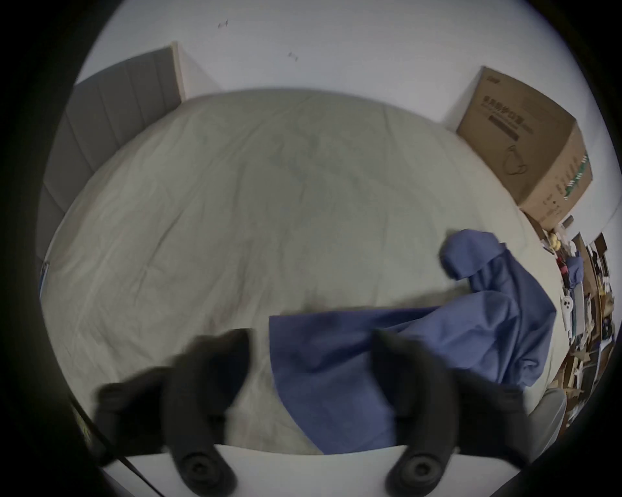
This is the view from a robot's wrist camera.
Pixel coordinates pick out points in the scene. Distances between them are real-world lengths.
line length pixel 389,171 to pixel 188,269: 33.4 cm
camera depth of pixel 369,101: 59.8 cm
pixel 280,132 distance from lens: 32.4 cm
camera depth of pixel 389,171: 28.7 cm
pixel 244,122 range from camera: 35.6 cm
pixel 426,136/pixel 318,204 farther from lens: pixel 426,136
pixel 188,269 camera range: 16.3 cm
